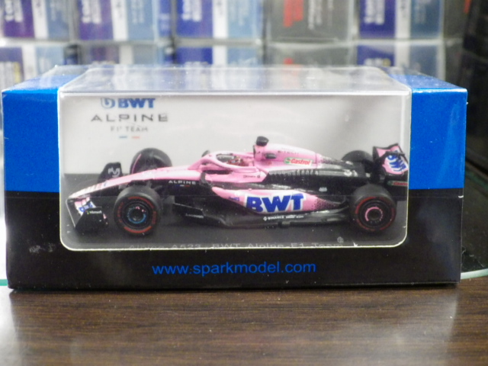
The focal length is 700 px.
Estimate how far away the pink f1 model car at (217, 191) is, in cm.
18.1
